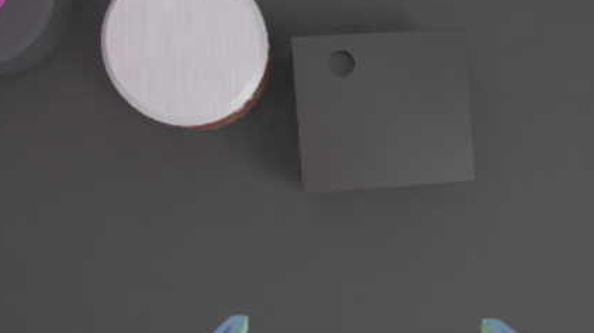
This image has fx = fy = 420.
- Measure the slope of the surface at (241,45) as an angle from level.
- 0°
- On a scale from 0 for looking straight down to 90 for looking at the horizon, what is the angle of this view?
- 0°
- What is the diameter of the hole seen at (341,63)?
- 1.4 centimetres
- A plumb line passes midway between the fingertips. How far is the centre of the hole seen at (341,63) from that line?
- 10.1 centimetres
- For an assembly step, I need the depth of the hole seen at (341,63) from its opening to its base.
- 0.5 centimetres
